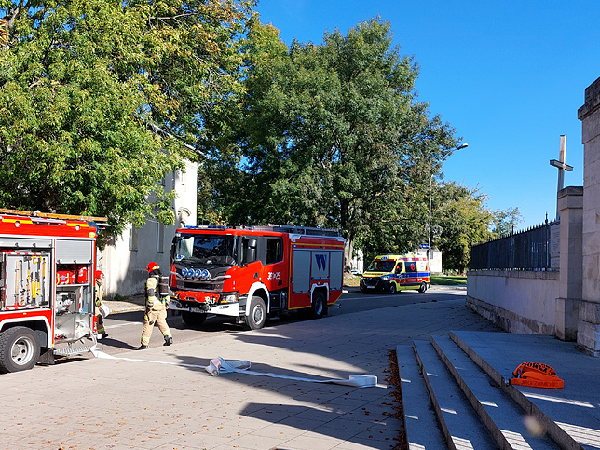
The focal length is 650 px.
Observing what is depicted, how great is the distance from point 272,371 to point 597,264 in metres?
5.27

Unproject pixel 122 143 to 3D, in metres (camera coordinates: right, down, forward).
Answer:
(-4.77, -2.18, 17.12)

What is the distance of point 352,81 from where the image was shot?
37.7m

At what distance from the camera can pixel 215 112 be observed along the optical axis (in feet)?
95.1

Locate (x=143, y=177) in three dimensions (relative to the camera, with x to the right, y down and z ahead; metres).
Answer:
(-4.50, -1.36, 18.25)

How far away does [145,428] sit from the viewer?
708 centimetres

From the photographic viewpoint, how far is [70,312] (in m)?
11.7

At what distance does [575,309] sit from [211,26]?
18.8 meters

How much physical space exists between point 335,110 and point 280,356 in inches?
955

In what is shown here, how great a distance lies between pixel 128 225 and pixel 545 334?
1840 cm

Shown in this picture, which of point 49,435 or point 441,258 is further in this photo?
point 441,258

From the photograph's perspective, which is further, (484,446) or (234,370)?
(234,370)

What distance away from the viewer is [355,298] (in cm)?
3392

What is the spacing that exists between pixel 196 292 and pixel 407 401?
9.96m

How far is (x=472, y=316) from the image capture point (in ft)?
75.7

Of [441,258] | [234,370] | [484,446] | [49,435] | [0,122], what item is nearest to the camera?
[484,446]

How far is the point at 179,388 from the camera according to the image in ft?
30.8

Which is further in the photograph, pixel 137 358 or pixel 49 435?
pixel 137 358

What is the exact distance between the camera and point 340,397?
910cm

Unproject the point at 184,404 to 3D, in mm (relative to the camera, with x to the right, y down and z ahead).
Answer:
(-1527, 2371, 8313)

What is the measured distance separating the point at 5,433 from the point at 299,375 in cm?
509

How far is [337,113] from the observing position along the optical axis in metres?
35.5

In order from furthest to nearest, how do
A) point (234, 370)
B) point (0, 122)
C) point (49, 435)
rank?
point (0, 122)
point (234, 370)
point (49, 435)
